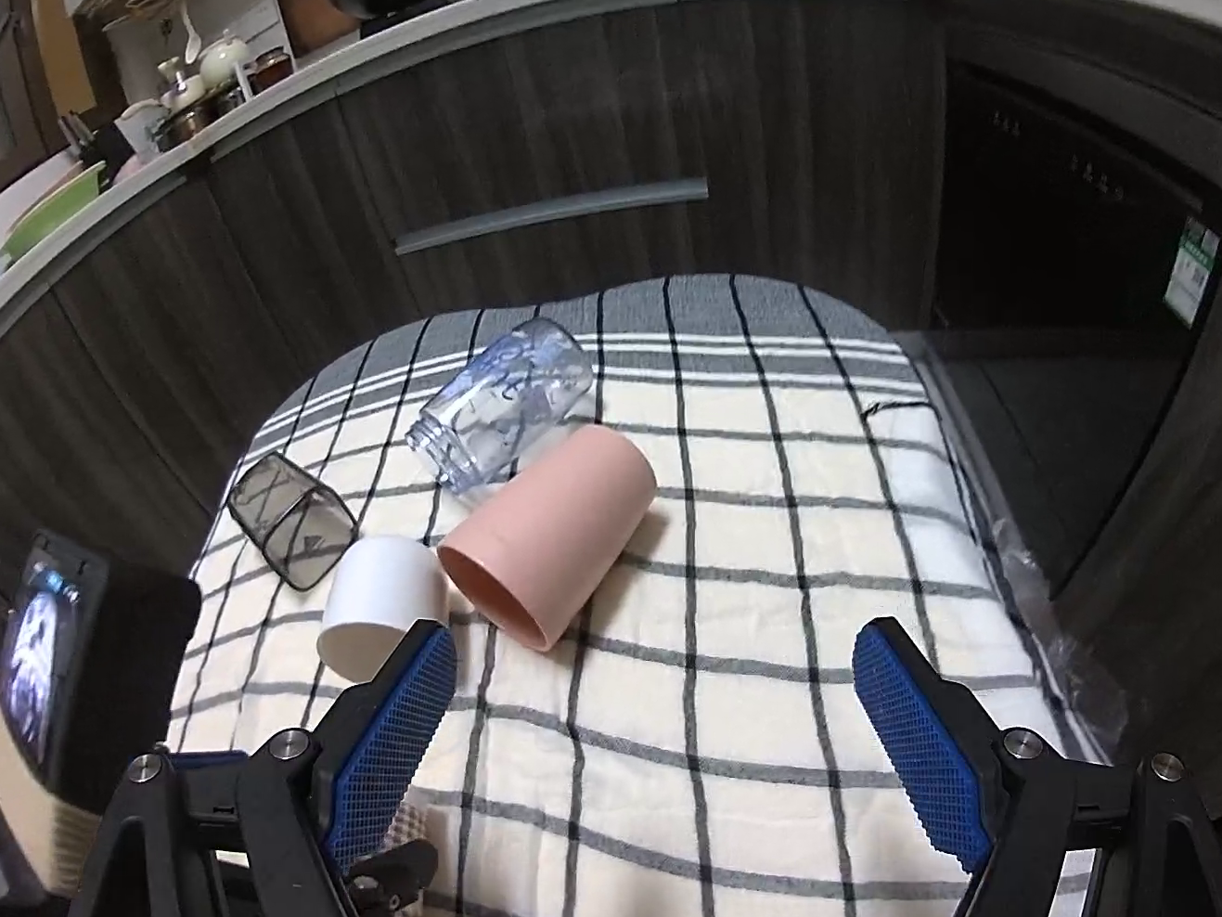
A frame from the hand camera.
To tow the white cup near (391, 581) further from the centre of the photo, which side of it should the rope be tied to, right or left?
left
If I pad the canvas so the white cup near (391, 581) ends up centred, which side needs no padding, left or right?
right
